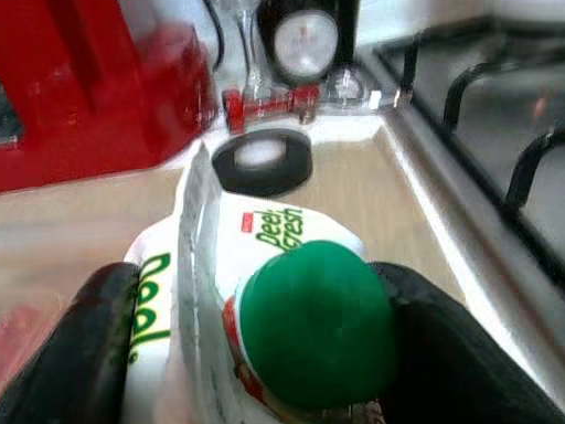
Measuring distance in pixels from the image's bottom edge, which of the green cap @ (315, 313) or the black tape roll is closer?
the green cap
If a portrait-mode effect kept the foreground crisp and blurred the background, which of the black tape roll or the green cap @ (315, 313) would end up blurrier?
the black tape roll
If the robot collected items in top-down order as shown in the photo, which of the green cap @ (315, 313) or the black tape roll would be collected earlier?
the black tape roll
